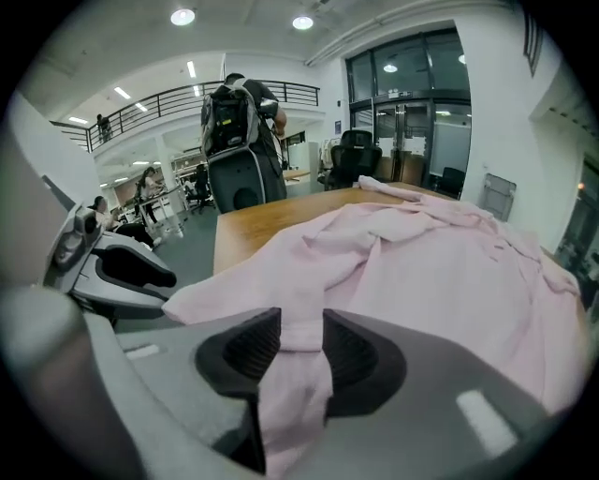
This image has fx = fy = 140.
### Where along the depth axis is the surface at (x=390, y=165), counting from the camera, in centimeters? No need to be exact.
334 cm, roughly.

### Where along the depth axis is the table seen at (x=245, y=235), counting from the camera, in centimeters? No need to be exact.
27 cm, roughly.

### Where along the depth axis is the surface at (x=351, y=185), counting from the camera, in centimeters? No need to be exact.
142 cm, roughly.

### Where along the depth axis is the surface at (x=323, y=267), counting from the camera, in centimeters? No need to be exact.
17 cm, roughly.

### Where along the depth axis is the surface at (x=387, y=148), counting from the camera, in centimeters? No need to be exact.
322 cm, roughly.

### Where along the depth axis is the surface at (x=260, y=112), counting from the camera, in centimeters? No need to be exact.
64 cm, roughly.

